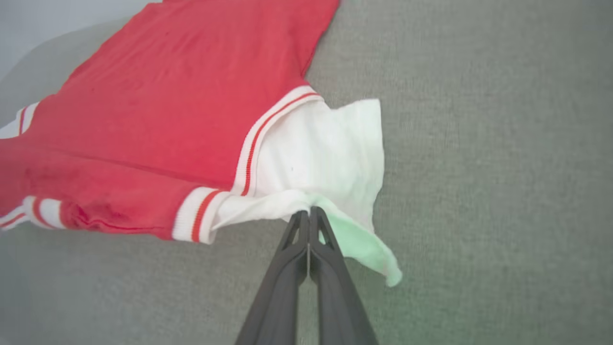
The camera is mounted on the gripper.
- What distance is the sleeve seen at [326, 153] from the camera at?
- 6.3 inches
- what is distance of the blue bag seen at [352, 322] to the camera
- Can't see any blue bag
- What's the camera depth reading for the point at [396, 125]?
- 7.2 inches
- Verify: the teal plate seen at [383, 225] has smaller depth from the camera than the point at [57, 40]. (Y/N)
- Not in the image
